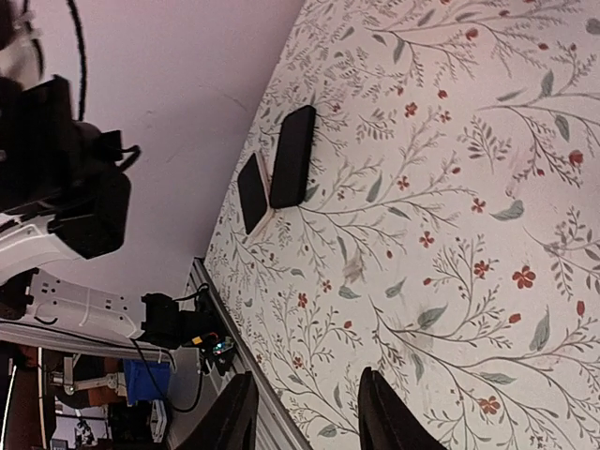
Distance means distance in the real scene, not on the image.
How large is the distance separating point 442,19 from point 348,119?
0.555 feet

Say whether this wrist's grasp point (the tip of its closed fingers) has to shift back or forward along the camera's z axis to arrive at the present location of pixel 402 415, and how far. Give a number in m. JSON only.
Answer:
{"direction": "back", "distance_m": 0.029}

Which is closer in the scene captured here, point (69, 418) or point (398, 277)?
point (398, 277)

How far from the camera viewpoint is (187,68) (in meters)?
0.579

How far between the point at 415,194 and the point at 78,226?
30.1cm

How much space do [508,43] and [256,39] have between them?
557 millimetres

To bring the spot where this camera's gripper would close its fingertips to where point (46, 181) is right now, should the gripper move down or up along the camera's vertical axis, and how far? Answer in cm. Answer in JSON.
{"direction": "up", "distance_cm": 7.3}

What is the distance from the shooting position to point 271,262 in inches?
17.90

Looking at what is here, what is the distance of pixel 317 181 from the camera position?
405 millimetres

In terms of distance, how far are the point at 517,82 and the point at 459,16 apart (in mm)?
115

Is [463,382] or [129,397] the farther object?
[129,397]

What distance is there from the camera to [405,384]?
24.0 cm

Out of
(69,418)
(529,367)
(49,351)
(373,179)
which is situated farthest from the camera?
(69,418)

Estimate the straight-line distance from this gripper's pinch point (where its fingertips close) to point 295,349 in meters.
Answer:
0.293

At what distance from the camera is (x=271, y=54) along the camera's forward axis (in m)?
0.654

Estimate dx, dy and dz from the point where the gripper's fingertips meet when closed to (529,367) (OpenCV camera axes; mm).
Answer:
(153, 45, 70)

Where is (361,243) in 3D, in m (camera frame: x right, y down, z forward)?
(0.061, 0.020, 0.322)

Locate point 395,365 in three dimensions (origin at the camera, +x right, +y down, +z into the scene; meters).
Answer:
(0.082, 0.124, 0.254)

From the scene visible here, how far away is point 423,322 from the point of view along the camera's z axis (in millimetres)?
244

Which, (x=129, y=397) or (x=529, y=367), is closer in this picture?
(x=529, y=367)

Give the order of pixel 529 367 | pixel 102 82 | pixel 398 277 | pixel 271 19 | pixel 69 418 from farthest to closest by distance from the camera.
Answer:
pixel 69 418, pixel 271 19, pixel 102 82, pixel 398 277, pixel 529 367

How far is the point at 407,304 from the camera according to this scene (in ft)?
0.857

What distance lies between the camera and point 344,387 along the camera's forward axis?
29.3 cm

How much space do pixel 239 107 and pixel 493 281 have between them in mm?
617

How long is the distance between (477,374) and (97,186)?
33.9cm

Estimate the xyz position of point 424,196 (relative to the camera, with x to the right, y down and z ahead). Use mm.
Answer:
(109, -24, 270)

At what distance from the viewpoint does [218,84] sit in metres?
0.624
